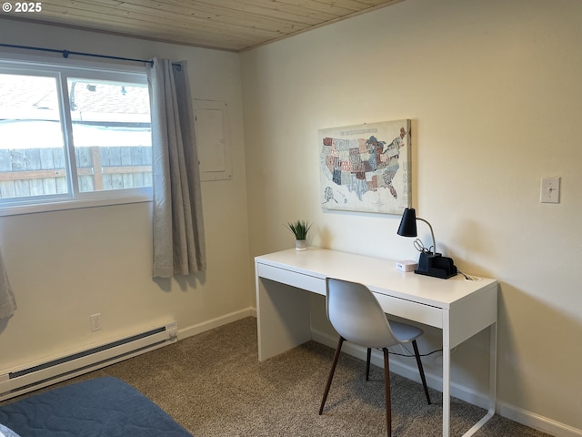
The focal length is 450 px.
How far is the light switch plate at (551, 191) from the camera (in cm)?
207.8
